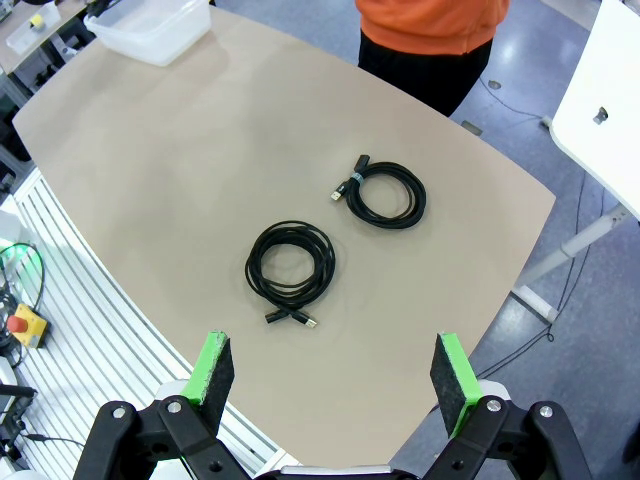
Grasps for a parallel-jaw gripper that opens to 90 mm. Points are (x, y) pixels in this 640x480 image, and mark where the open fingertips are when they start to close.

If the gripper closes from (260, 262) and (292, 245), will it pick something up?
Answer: No

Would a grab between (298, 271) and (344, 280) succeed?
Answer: Yes

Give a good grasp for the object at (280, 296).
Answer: [[263, 306], [298, 274]]

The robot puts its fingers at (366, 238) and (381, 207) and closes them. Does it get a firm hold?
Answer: Yes

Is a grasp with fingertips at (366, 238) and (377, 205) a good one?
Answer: Yes

